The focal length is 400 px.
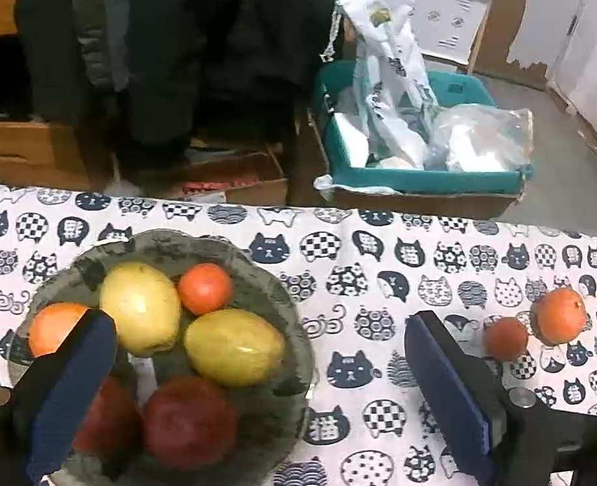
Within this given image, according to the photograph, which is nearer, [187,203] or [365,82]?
[187,203]

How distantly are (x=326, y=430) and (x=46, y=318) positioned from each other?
23.4 cm

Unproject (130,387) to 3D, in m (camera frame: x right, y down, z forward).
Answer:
(-0.140, 0.127, 0.309)

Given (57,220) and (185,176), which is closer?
(57,220)

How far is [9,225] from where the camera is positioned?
35.7 cm

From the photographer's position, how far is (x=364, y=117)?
589 millimetres

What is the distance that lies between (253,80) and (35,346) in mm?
501

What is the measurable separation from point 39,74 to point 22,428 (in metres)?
0.610

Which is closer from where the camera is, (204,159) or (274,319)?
(274,319)

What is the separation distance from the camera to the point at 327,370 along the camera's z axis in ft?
1.064

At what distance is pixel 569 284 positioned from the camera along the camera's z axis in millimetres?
443

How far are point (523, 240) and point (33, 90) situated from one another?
2.417 ft

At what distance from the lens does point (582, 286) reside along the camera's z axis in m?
0.445

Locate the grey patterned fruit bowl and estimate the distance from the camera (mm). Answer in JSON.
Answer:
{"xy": [280, 317], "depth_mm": 322}

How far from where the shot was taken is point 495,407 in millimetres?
75

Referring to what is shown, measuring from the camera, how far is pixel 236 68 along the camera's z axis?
0.585 m

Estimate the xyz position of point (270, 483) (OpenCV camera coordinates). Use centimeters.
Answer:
(-1.7, 18.9, 27.6)

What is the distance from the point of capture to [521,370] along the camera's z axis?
0.372 m
